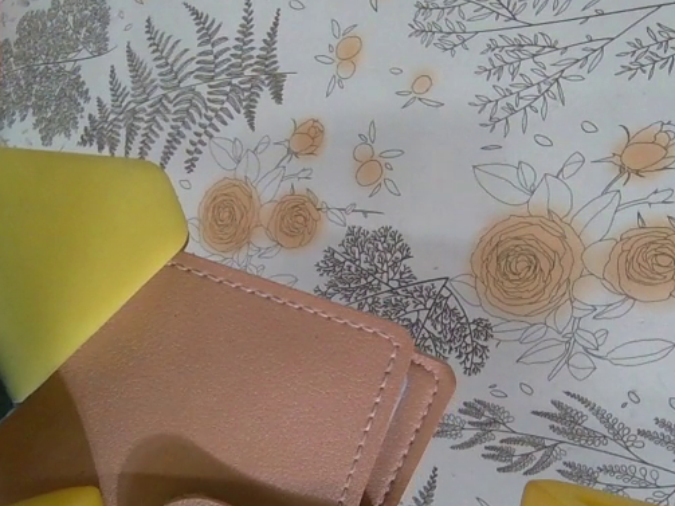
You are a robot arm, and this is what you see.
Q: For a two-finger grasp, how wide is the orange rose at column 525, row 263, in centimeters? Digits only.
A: 3.9
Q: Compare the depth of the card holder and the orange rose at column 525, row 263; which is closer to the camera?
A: card holder
